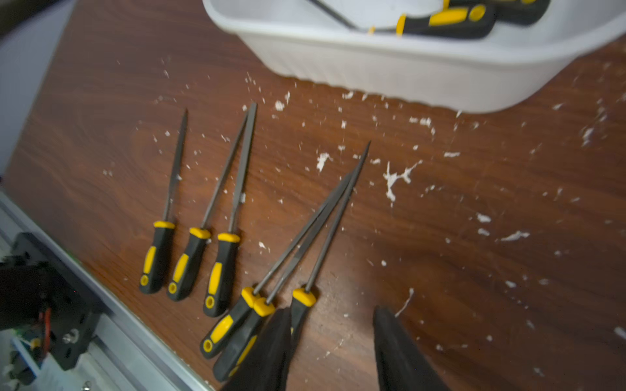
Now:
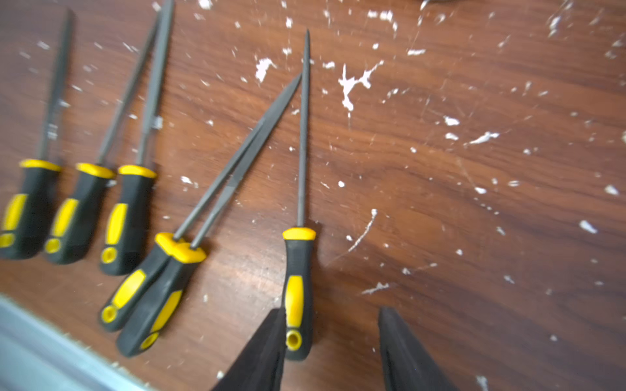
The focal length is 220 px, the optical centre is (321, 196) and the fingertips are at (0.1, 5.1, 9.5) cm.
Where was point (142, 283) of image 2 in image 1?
[230, 326]
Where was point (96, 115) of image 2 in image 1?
[200, 188]
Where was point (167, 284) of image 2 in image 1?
[248, 331]
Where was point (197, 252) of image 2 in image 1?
[270, 306]
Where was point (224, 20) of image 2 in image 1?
[293, 120]
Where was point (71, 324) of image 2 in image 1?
[177, 344]
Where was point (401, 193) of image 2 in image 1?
[436, 277]
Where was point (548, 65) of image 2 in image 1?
[581, 173]
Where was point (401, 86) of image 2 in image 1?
[438, 183]
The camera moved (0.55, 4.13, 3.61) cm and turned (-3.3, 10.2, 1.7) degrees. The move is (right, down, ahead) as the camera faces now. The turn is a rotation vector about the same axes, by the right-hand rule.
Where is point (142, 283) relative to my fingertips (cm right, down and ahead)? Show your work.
Same point in image 1: (230, 326)
Lens distortion: small
With the camera's turn undone = (230, 326) rotated by (3.3, -10.2, -1.7) degrees = (188, 324)
Parallax in x = 188 − 142 = 46 px
Pixels from centre = 188 − 321 = -133 px
Depth = (focal length × move right − pixels from centre × move ahead) / parallax = (220 × 0.55 − (-133) × 3.61) / 46 = (121 − (-480.13)) / 46 = 601.13 / 46 = 13.1 cm
Right of the camera ≈ -10.7 cm
Down from the camera ≈ 4.9 cm
From the fingertips = (right, down, depth) − fingertips = (-10.7, 4.9, 13.1) − (0.1, 5.1, 9.5) = (-10.8, -0.2, 3.6) cm
Is that point where the fingertips would close? no
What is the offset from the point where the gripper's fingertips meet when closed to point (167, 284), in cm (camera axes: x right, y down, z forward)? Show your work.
Same point in image 1: (248, 331)
Lens distortion: small
With the camera's turn undone = (248, 331) rotated by (3.3, -10.2, -1.7) degrees = (209, 326)
Parallax in x = 209 − 167 = 42 px
Pixels from centre = 209 − 321 = -112 px
Depth = (focal length × move right − pixels from centre × move ahead) / parallax = (220 × 0.55 − (-112) × 3.61) / 42 = (121 − (-404.32)) / 42 = 525.32 / 42 = 12.5 cm
Right of the camera ≈ -8.8 cm
Down from the camera ≈ 4.7 cm
From the fingertips = (right, down, depth) − fingertips = (-8.8, 4.7, 12.5) − (0.1, 5.1, 9.5) = (-8.9, -0.4, 3.0) cm
Is that point where the fingertips would close? no
